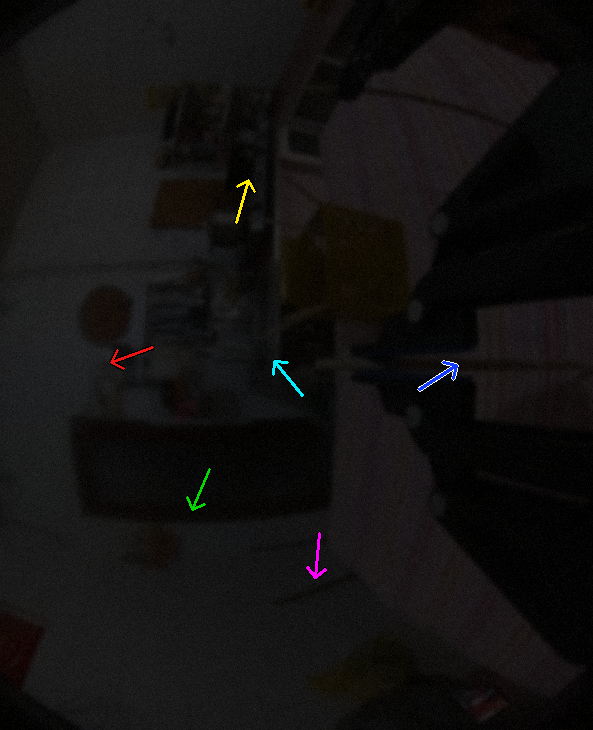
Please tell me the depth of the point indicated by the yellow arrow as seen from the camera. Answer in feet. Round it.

4 feet.

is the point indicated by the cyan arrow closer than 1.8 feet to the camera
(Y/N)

N.

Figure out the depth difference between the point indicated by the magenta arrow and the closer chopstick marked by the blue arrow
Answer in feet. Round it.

4 feet.

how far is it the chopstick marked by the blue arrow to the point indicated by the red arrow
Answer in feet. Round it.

6 feet.

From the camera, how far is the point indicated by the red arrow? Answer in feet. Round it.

5 feet.

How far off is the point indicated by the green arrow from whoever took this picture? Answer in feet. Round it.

5 feet.

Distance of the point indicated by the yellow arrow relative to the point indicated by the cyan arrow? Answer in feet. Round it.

4 feet.

